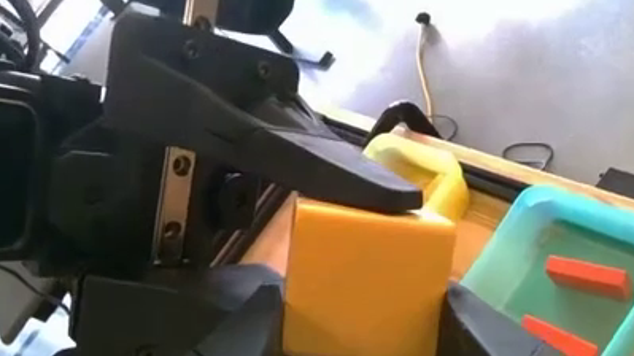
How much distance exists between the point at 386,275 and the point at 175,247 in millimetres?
90

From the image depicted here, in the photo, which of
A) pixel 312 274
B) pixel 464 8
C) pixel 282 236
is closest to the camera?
pixel 312 274

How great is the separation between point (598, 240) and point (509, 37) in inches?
65.09

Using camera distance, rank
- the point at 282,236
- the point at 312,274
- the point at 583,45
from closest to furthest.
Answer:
the point at 312,274 < the point at 282,236 < the point at 583,45

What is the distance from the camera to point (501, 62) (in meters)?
1.901

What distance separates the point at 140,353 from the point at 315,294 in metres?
0.080

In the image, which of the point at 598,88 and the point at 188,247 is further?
the point at 598,88

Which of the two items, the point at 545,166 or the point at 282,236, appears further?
the point at 545,166

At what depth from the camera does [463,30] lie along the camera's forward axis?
2145 mm

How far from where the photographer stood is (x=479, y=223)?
553 millimetres

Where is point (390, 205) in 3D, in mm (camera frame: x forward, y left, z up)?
(103, -14, -6)

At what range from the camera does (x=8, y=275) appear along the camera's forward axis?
3.569ft

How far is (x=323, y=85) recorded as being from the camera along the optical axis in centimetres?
254.8

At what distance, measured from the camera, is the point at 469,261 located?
0.534 metres

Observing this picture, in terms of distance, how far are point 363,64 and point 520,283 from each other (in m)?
2.052

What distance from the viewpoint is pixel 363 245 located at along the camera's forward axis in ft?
0.316

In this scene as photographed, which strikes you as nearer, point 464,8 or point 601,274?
point 601,274

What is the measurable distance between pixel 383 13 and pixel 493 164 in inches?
85.09

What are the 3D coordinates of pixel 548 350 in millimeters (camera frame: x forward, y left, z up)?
(74, -34, -25)

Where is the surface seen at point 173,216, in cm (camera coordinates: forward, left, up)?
(16.4, 4.6, -1.3)

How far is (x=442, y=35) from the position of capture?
220.4cm

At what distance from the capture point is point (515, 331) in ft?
0.263

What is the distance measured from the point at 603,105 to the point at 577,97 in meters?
0.089
